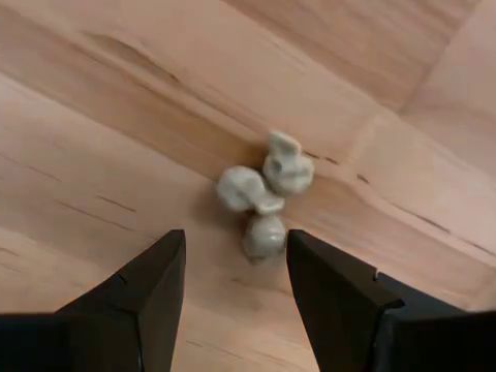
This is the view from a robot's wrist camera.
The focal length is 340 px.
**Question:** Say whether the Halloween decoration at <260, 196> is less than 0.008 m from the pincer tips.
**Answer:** no

